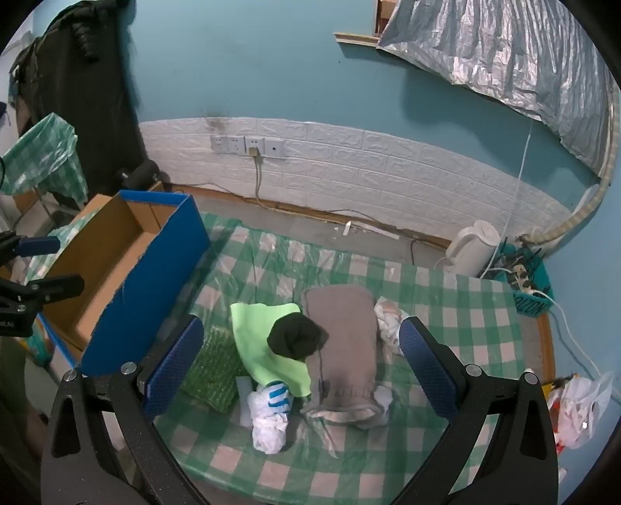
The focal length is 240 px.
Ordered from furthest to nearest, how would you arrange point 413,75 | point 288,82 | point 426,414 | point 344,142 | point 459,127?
point 344,142 > point 288,82 > point 459,127 > point 413,75 > point 426,414

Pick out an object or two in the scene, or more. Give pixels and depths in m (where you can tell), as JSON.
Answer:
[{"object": "white kettle", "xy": [472, 249], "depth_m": 0.660}, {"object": "grey towel", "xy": [342, 346], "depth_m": 0.273}, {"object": "crumpled white cloth", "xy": [388, 323], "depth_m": 0.300}, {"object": "white plastic bag", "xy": [582, 404]}, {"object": "light green cloth", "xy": [264, 342], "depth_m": 0.316}]

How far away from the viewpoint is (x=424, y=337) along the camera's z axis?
0.08 meters

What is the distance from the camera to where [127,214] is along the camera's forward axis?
16.78 inches

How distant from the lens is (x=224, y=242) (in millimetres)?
415

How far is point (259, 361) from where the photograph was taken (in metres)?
0.27

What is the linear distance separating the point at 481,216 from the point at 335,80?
73.5cm

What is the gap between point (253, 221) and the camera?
3.371 ft

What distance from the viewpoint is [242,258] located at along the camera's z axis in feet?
1.31

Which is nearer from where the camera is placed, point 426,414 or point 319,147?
point 426,414

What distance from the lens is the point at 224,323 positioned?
12.84 inches

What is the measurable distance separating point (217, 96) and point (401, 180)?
76.0 centimetres

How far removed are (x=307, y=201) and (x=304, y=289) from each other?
2.238 ft

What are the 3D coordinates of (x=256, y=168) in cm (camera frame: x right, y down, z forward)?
(-18.4, -34.8, 95.2)

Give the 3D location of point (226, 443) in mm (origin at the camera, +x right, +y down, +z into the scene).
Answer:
(-90, 234, 214)

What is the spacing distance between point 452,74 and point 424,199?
0.49 metres

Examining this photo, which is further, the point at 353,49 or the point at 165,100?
the point at 165,100

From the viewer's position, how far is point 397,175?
2.549 ft
